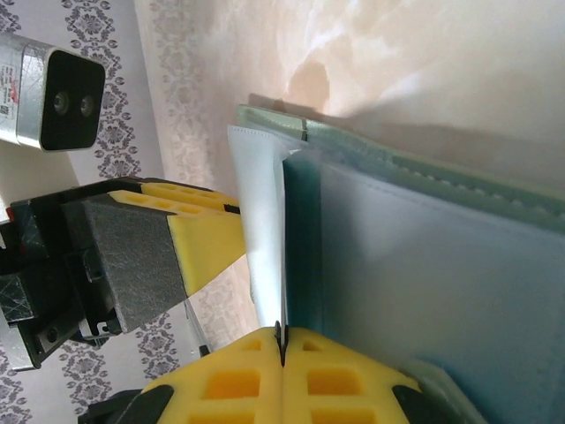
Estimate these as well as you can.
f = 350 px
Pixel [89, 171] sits 60.6 centimeters from the camera.
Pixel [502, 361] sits 6.0 centimeters from the camera.
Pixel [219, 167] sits 23.0 centimeters from the camera.
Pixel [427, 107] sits 6.7 centimeters from the camera.
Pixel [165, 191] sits 17.8 centimeters from the camera.
